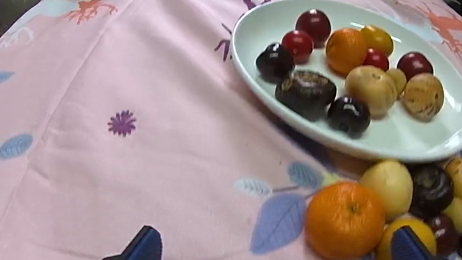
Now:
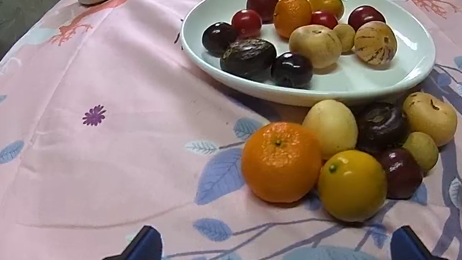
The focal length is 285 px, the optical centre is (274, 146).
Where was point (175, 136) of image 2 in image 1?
[223, 169]
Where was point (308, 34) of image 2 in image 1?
[368, 79]
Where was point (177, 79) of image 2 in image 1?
[220, 97]
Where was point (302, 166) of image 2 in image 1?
[371, 232]
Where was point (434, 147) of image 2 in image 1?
out of view
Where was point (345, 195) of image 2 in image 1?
out of view
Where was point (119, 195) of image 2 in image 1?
[158, 230]
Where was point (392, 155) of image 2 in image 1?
[437, 221]
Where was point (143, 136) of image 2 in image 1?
[184, 162]
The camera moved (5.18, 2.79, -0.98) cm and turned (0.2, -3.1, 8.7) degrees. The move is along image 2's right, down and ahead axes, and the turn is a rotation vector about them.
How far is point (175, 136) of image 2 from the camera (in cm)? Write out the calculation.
Match in image 1: (223, 169)
Lens distortion: small
Without the rotation = (223, 169) rotated by (-0.2, 3.1, -8.7) degrees = (243, 176)
Shift in x = 243 - 175 = 68 px
Pixels from centre = 243 - 274 = -31 px
Depth = (focal length * move right - pixels from centre * move ahead) / shift = (285 * 5.18 - (-31) * (-0.98)) / 68 = (1476.3 - 30.38) / 68 = 1445.92 / 68 = 21.3 cm
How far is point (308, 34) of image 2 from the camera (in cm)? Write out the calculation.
Match in image 1: (368, 79)
Lens distortion: too large to triangulate
Depth ~ 22.7 cm
